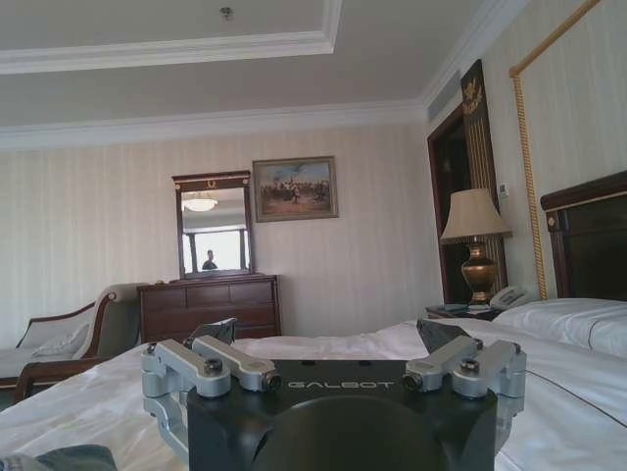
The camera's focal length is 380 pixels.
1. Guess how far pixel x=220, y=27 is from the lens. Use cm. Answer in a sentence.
The depth of pixel x=220, y=27 is 258.5 centimeters.
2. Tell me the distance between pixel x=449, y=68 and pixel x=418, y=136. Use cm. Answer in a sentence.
The Euclidean distance from pixel x=449, y=68 to pixel x=418, y=136 measures 77.4 centimeters.
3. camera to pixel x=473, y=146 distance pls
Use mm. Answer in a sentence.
The camera is separated from pixel x=473, y=146 by 2742 millimeters.
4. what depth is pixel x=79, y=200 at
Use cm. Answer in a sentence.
From where the picture was taken, pixel x=79, y=200 is about 359.0 centimeters away.
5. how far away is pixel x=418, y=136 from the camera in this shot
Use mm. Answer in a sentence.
From where the picture was taken, pixel x=418, y=136 is about 3743 millimeters away.
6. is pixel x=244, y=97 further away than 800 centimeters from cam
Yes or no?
No
